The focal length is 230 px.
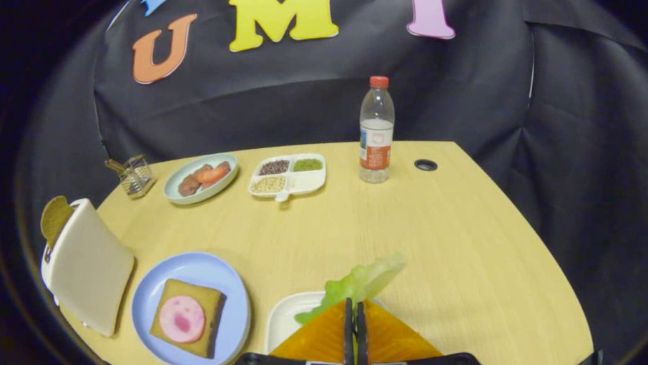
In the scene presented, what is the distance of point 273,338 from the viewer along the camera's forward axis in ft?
0.650

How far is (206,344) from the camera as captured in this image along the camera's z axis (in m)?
0.170

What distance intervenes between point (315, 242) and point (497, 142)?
0.814 meters

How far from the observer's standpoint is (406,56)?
1.977 ft

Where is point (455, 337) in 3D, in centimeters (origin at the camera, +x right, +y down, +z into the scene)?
(13.8, 19.8, 16.7)

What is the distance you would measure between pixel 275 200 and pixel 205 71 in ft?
2.091

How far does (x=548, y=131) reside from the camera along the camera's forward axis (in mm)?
463

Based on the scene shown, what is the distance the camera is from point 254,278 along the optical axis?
0.940 ft

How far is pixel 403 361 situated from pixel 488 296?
9.85 inches

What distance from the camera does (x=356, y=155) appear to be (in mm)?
587

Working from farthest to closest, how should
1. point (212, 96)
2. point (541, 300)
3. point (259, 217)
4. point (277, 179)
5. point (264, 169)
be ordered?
point (212, 96) → point (264, 169) → point (277, 179) → point (259, 217) → point (541, 300)

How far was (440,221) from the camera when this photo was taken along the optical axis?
0.342 metres

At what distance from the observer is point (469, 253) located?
0.272 meters

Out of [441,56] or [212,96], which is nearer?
[441,56]

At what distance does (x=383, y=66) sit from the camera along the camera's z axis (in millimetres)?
632

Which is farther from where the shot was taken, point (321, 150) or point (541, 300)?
point (321, 150)

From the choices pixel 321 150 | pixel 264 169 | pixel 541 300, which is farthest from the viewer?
pixel 321 150

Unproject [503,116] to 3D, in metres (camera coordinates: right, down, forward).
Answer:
(0.636, -0.305, 0.622)

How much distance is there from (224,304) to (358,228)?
0.242 metres

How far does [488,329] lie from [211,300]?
34.4 cm

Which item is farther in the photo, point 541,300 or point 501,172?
point 501,172

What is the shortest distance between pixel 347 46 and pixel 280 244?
666 millimetres

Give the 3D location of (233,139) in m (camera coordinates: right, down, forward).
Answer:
(-0.333, -0.183, 0.781)
